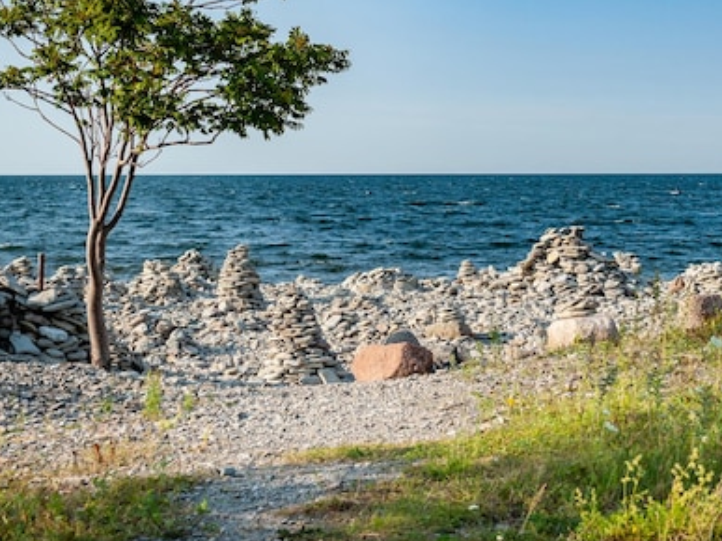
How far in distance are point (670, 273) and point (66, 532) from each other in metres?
33.3

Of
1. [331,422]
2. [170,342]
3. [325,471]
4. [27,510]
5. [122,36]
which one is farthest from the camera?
[170,342]

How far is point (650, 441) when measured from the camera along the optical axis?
722 centimetres

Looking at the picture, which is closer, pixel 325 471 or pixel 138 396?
pixel 325 471

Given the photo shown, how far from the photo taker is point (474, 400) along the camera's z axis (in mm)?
11547

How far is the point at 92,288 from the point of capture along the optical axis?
48.8 feet

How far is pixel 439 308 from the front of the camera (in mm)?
22908

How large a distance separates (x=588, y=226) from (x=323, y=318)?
41.5 metres

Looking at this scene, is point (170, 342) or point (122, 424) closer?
point (122, 424)

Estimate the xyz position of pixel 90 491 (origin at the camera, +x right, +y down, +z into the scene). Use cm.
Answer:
(-215, 176, 758)

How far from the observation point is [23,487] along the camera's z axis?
751cm

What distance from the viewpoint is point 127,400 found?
1309cm

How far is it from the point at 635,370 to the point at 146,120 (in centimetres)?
760

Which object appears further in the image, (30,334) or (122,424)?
(30,334)

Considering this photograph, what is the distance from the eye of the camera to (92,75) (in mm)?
13272

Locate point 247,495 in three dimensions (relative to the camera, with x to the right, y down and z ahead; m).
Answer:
(-0.91, 1.81, 7.60)

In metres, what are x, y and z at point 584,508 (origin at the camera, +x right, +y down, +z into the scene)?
(1.50, 1.59, 6.19)

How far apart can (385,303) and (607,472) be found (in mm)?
19156

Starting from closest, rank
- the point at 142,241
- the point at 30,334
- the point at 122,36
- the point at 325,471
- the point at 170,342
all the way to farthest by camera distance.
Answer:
1. the point at 325,471
2. the point at 122,36
3. the point at 30,334
4. the point at 170,342
5. the point at 142,241

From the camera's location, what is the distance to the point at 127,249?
46.9 metres

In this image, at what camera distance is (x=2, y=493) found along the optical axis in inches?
286

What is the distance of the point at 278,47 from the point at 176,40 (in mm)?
1504

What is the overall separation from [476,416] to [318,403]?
2.68 m
